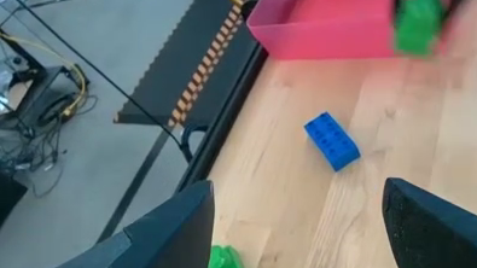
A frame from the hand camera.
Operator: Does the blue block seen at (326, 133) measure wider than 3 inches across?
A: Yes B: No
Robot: B
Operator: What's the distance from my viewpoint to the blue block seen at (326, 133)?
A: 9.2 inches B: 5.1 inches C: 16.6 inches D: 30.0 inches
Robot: C
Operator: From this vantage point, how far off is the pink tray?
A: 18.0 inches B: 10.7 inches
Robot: A
